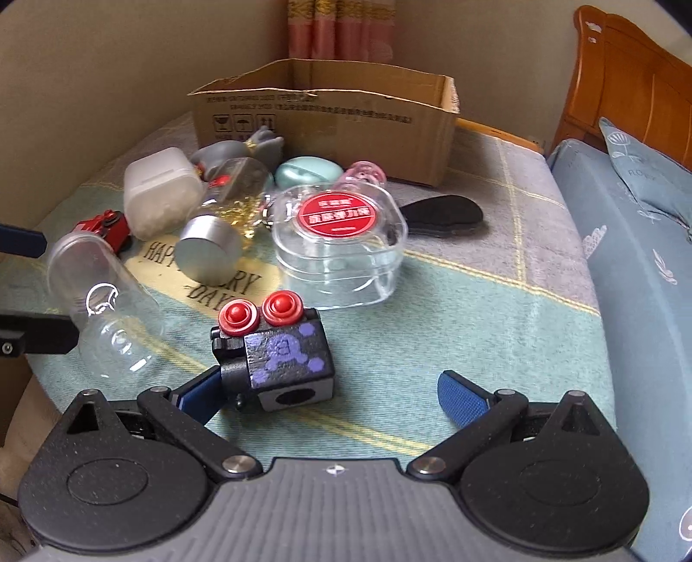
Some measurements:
<question>am i right that the spot at column 395, row 366 is further from camera than the spot at column 207, row 49
(yes/no)</question>
<answer>no</answer>
<question>For the log: distance between the spot at column 207, row 49 and the spot at column 408, row 459?</question>
<answer>0.652 meters</answer>
<question>If I'm looking through this camera, how far away is the spot at column 422, row 30?</question>
<answer>0.921 meters</answer>
<question>Who is nearer to the camera, the spot at column 581, row 345 or the spot at column 408, row 459?</question>
<answer>the spot at column 408, row 459</answer>
<question>the depth at the spot at column 249, row 87?</question>
<answer>0.339 meters</answer>
<question>Distance between the spot at column 422, row 30 and the spot at column 249, row 87 please</question>
<answer>1.087 meters</answer>
